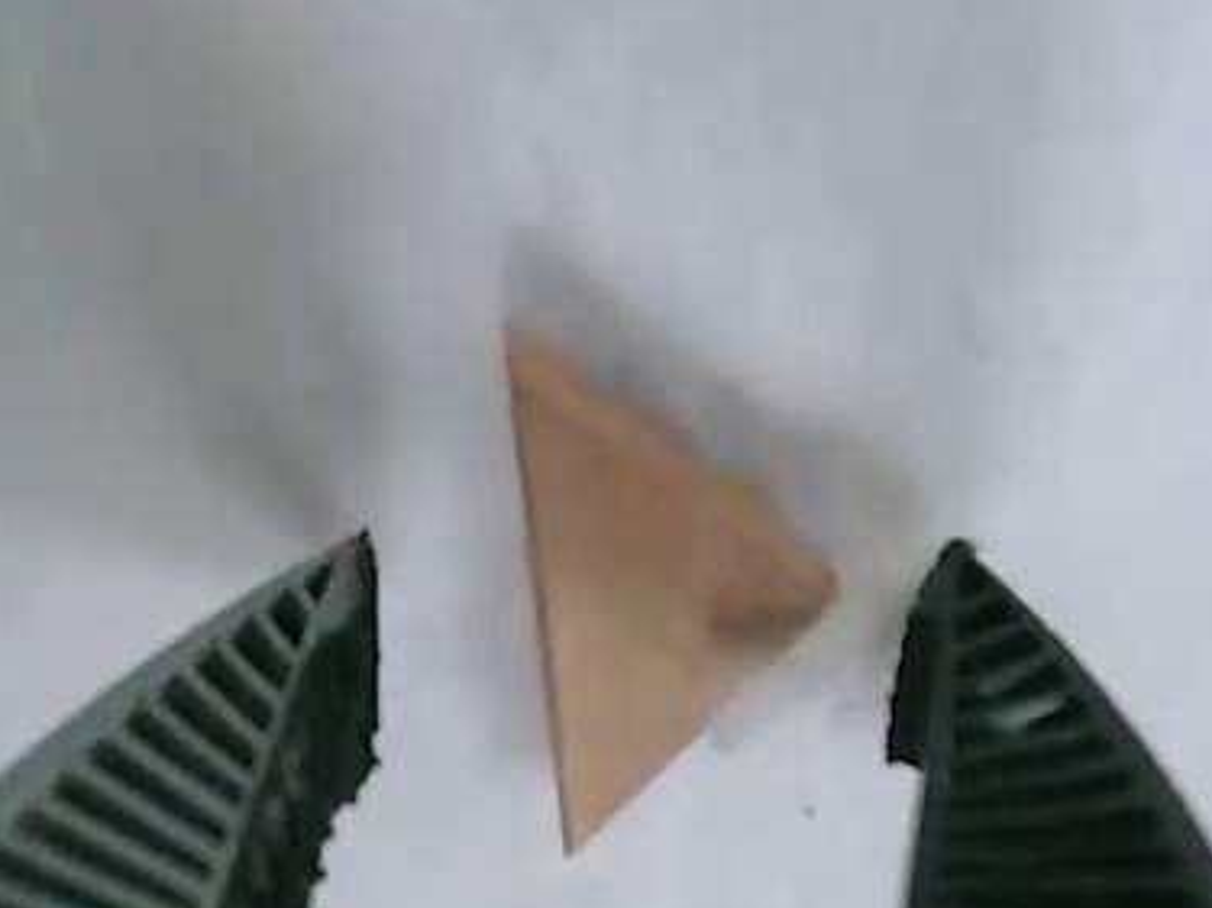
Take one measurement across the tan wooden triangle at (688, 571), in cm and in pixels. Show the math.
Physical size ≈ 2.6 cm
Edges: (535, 590), (821, 555)
Size in pixels = √((821 − 535)² + (590 − 555)²) = 288 px
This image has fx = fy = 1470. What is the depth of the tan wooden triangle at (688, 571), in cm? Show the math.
Distance from the camera = focal length × physical size / size in pixels = 1470 × 2.6 / 288 = 13.3 cm
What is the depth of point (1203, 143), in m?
0.12
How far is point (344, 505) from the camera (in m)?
0.13
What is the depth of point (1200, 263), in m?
0.12
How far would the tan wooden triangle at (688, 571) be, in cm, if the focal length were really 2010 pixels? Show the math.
Distance from the camera = focal length × physical size / size in pixels = 2010 × 2.6 / 288 = 18.1 cm
